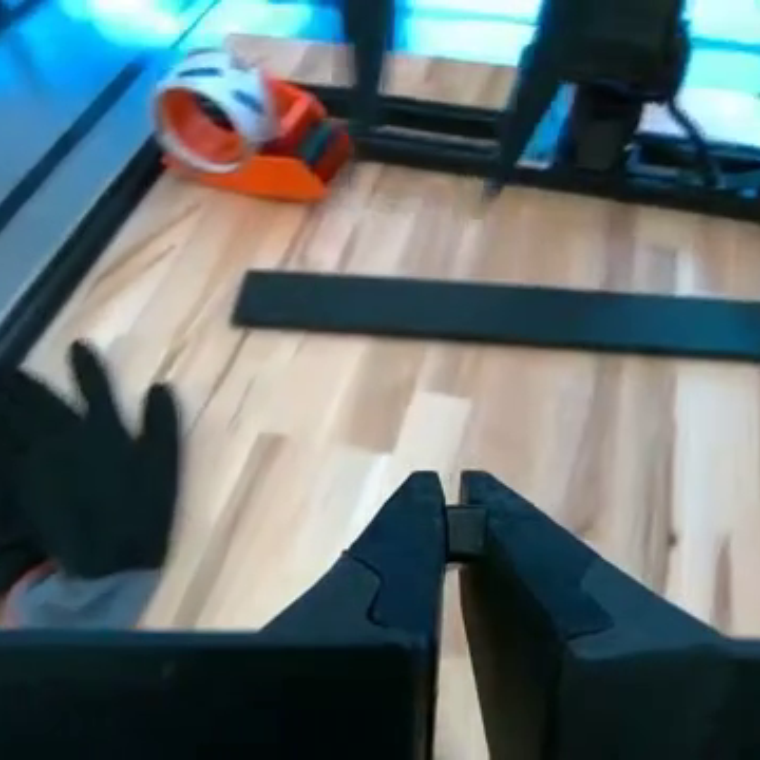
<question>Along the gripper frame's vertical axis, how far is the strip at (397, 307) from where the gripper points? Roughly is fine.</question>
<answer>down 0.06 m</answer>
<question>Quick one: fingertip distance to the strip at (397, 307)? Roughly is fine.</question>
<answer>about 0.39 m</answer>
